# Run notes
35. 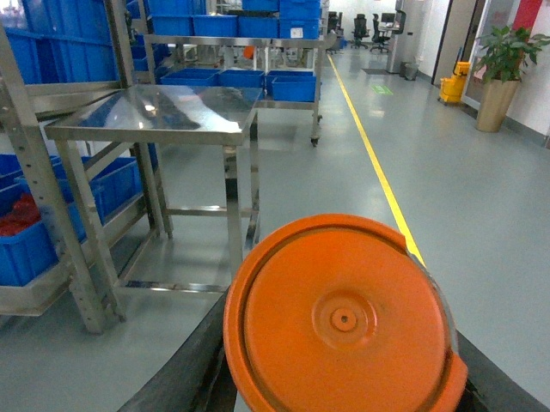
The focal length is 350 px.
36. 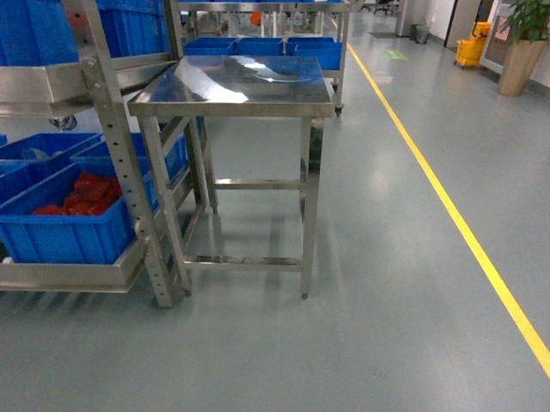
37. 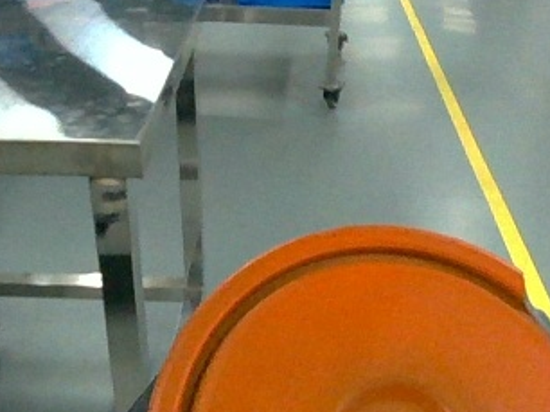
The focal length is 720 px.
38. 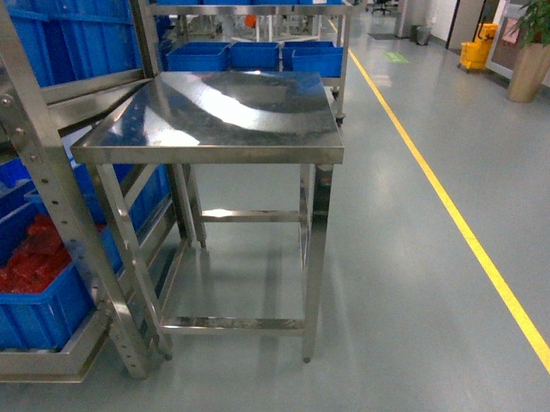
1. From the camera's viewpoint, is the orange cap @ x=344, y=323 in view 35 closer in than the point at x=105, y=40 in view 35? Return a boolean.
true
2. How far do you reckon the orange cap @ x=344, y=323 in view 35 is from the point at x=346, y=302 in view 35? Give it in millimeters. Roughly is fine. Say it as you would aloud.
four millimetres
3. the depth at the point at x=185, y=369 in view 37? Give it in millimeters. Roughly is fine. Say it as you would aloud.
seventy millimetres
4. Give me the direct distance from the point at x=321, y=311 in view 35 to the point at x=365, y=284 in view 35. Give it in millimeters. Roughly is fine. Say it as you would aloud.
ten millimetres
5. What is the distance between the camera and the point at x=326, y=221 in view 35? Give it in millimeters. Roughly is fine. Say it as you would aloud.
seventy-two millimetres
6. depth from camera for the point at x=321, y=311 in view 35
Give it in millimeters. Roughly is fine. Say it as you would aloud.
sixty-eight millimetres
